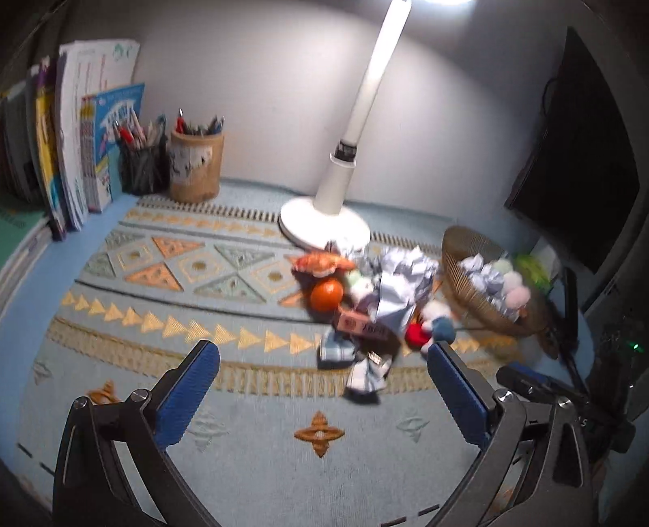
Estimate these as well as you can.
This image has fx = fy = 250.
* **the spot at (443, 312) range from camera:** 11.7 inches
* **farthest of the spot at (420, 81) and the spot at (152, 395):** the spot at (420, 81)
* **which nearer the spot at (272, 383) vs the spot at (490, 120):** the spot at (272, 383)
